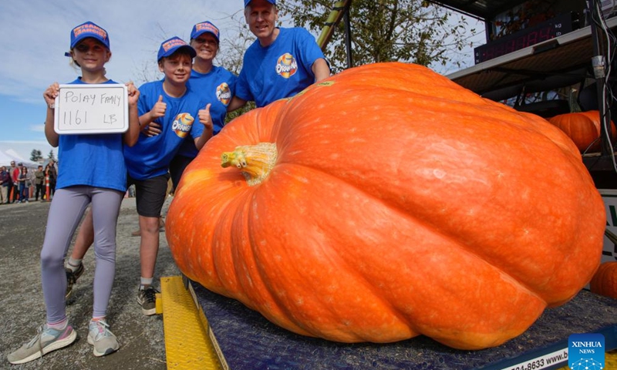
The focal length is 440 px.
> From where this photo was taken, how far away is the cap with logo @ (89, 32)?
6.2 feet
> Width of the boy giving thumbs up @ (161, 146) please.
1.3 feet
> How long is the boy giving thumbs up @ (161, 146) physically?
4.6 feet
